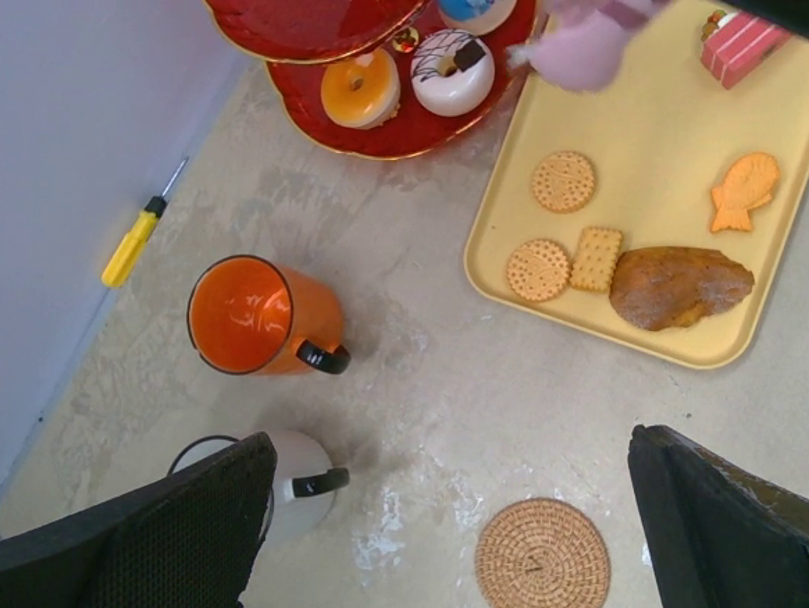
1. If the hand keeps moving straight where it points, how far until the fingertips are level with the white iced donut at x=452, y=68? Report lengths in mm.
Approximately 388 mm.
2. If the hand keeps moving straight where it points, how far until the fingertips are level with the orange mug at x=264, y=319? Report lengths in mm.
Approximately 256 mm.
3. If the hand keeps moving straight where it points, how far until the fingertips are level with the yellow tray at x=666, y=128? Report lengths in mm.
Approximately 340 mm.
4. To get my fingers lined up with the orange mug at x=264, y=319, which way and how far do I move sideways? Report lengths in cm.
Maybe 17.6 cm left.
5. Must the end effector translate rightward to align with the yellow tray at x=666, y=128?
Yes
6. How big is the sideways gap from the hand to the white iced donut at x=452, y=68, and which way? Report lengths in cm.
2.3 cm left.
